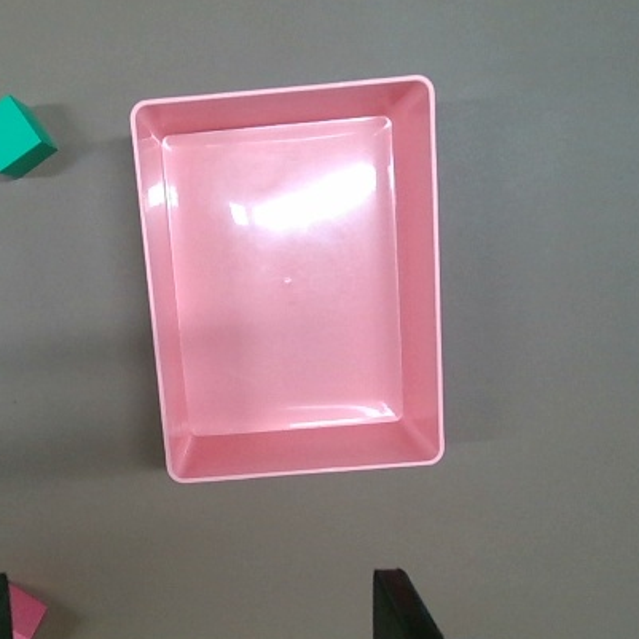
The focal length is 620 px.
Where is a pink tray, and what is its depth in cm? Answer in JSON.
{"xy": [290, 199], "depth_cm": 59.2}
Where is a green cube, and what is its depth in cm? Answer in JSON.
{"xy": [8, 133], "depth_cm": 53.8}
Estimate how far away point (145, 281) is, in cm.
60.9
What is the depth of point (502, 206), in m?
0.59
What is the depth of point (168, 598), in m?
0.67
